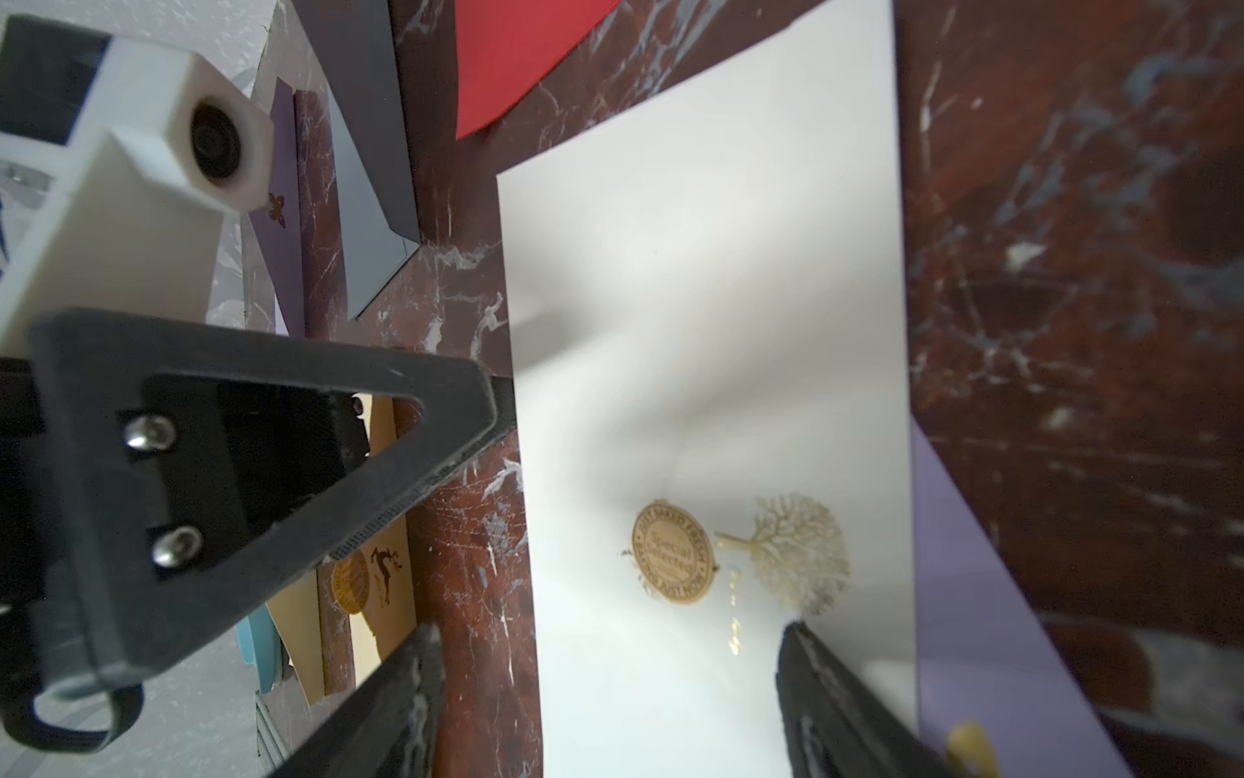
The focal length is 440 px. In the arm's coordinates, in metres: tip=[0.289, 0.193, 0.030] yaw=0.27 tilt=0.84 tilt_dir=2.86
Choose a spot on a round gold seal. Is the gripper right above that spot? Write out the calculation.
Round gold seal: at (671, 546)
Going straight down, the gripper lands at: (684, 592)
Offset right in the image ≈ -0.004 m
Offset up in the image ≈ 0.011 m
Image right, in the arm's axes = (cos(yaw), sin(yaw)) = (cos(0.27), sin(0.27)) = (0.964, 0.267)
Image up, in the arm's axes = (-sin(yaw), cos(yaw)) = (-0.267, 0.964)
Move = offset right × image right + offset up × image up = -0.004 × (0.964, 0.267) + 0.011 × (-0.267, 0.964) = (-0.007, 0.010) m
New position = tip + move = (0.289, 0.193) + (-0.007, 0.010) = (0.282, 0.203) m
Length of the move = √((-0.007)² + 0.010²) = 0.012 m
Lined up (within 0.02 m)? 0.012 < 0.02, so yes
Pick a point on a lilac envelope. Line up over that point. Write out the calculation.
Lilac envelope: at (991, 673)
Going straight down, the gripper lands at: (684, 592)
Offset right in the image ≈ 0.061 m
Offset up in the image ≈ 0.008 m (measured in the arm's xy plane; from this camera angle, the point appears below the landing spot)
Image right, in the arm's axes = (cos(yaw), sin(yaw)) = (cos(0.27), sin(0.27)) = (0.964, 0.267)
Image up, in the arm's axes = (-sin(yaw), cos(yaw)) = (-0.267, 0.964)
Move = offset right × image right + offset up × image up = 0.061 × (0.964, 0.267) + 0.008 × (-0.267, 0.964) = (0.057, 0.024) m
New position = tip + move = (0.289, 0.193) + (0.057, 0.024) = (0.346, 0.217) m
Length of the move = √(0.057² + 0.024²) = 0.062 m
Already lined up (within 0.02 m)? 0.062 ≥ 0.02, so no
